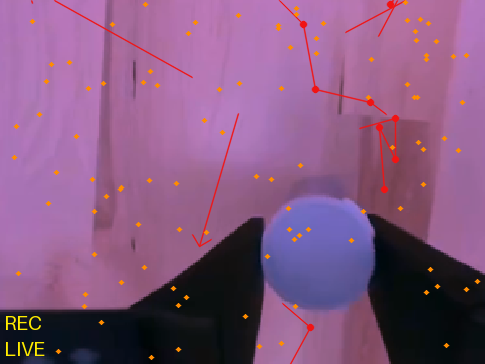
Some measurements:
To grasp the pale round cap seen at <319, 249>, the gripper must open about 2.5 cm.
